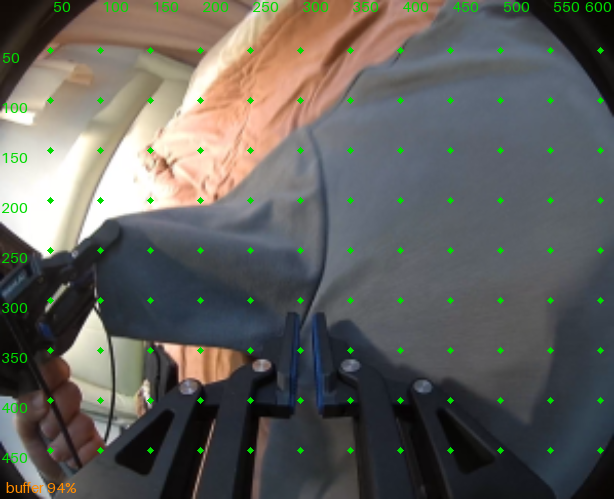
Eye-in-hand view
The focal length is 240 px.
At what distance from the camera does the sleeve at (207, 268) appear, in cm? 13.7 centimeters
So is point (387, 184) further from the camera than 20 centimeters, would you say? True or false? False
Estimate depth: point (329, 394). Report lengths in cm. 7.1 centimeters
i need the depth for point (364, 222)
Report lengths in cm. 13.4 centimeters
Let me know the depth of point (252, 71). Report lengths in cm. 40.4 centimeters
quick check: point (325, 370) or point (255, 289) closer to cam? Point (325, 370)
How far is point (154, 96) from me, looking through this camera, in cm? 88.3 centimeters
